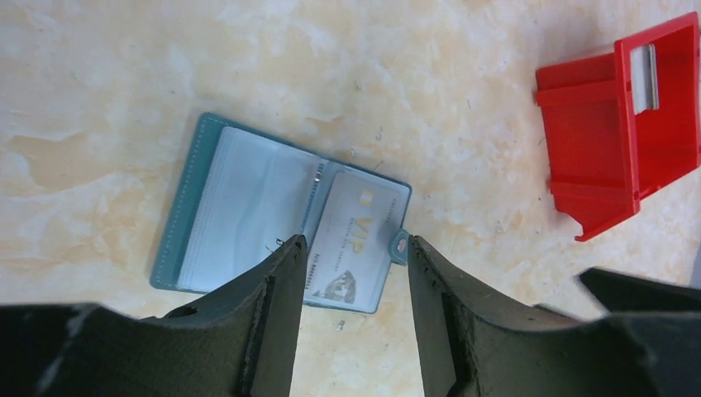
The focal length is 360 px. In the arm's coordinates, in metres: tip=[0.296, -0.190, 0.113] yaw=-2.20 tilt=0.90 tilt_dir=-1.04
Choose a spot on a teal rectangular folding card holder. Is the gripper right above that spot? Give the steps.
Teal rectangular folding card holder: at (264, 192)
Where the gripper would land: (293, 219)
Gap right in the image ≈ -0.019 m
Gap up in the image ≈ 0.017 m
Image right, in the arm's axes = (cos(yaw), sin(yaw)) = (cos(-2.20), sin(-2.20)) = (-0.589, -0.808)
Image up, in the arm's axes = (-sin(yaw), cos(yaw)) = (0.808, -0.589)
Move = gap right × image right + gap up × image up = -0.019 × (-0.589, -0.808) + 0.017 × (0.808, -0.589) = (0.025, 0.005) m
New position = tip + move = (0.296, -0.190) + (0.025, 0.005) = (0.321, -0.185) m
Distance to move = √(0.025² + 0.005²) = 0.025 m
Lined up (within 0.02 m)? 0.025 ≥ 0.02, so no
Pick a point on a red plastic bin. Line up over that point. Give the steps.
Red plastic bin: at (622, 152)
Where the gripper would land: (293, 219)
Gap right in the image ≈ 0.254 m
Gap up in the image ≈ 0.047 m
Image right, in the arm's axes = (cos(yaw), sin(yaw)) = (cos(-2.20), sin(-2.20)) = (-0.589, -0.808)
Image up, in the arm's axes = (-sin(yaw), cos(yaw)) = (0.808, -0.589)
Move = gap right × image right + gap up × image up = 0.254 × (-0.589, -0.808) + 0.047 × (0.808, -0.589) = (-0.112, -0.233) m
New position = tip + move = (0.296, -0.190) + (-0.112, -0.233) = (0.184, -0.423) m
Distance to move = √((-0.112)² + (-0.233)²) = 0.259 m
Lined up to begin with (within 0.02 m)? 0.259 ≥ 0.02, so no
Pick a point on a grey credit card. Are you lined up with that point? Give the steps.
Grey credit card: at (364, 210)
Where the gripper would land: (293, 219)
Gap right in the image ≈ 0.052 m
Gap up in the image ≈ 0.003 m
Image right, in the arm's axes = (cos(yaw), sin(yaw)) = (cos(-2.20), sin(-2.20)) = (-0.589, -0.808)
Image up, in the arm's axes = (-sin(yaw), cos(yaw)) = (0.808, -0.589)
Move = gap right × image right + gap up × image up = 0.052 × (-0.589, -0.808) + 0.003 × (0.808, -0.589) = (-0.028, -0.044) m
New position = tip + move = (0.296, -0.190) + (-0.028, -0.044) = (0.268, -0.234) m
Distance to move = √((-0.028)² + (-0.044)²) = 0.052 m
Lined up (within 0.02 m)? 0.052 ≥ 0.02, so no
